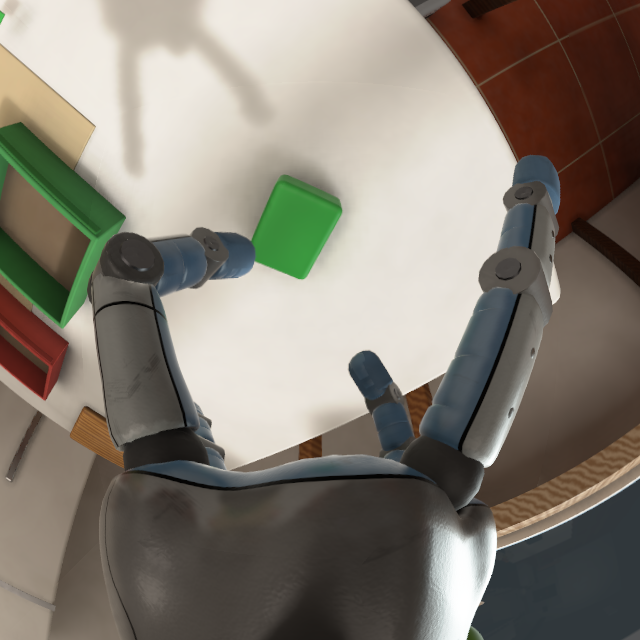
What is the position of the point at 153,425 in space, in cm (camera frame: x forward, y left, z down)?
(4.1, 2.6, 1.7)

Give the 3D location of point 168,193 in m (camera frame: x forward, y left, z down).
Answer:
(0.199, 0.116, -0.097)

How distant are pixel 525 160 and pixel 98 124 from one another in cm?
26.9

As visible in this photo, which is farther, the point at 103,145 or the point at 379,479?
the point at 103,145

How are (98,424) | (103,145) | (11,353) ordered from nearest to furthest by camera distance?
1. (103,145)
2. (11,353)
3. (98,424)

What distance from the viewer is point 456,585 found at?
28 millimetres

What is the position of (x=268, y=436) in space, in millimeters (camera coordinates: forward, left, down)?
(413, 74, 168)

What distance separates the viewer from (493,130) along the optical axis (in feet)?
0.550

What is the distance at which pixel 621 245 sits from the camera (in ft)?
2.444

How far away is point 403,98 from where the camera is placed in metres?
0.159

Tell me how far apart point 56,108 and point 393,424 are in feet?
1.071

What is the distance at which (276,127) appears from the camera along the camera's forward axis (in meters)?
0.174

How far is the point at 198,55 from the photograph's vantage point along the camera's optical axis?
0.136 meters

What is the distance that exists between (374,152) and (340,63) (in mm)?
67

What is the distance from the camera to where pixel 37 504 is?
71.8cm

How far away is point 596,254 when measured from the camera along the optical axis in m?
0.830

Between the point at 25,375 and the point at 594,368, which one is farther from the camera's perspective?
the point at 594,368

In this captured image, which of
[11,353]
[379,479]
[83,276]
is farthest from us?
[11,353]

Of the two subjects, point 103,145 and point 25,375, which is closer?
point 103,145

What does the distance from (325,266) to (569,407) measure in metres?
0.916

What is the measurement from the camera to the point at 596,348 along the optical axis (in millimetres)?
689

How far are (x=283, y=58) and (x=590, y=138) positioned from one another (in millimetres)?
1346

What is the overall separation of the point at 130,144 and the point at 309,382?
0.291m
